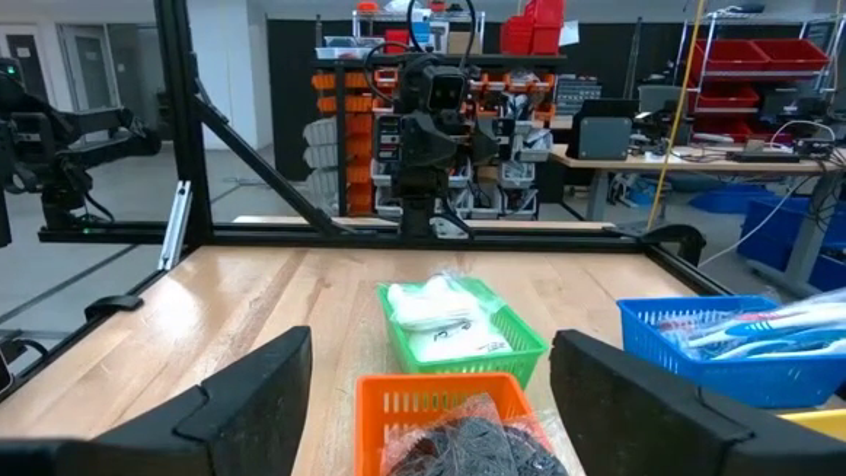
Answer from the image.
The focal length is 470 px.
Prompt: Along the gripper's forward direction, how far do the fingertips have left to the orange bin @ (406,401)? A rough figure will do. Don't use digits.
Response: nineteen centimetres

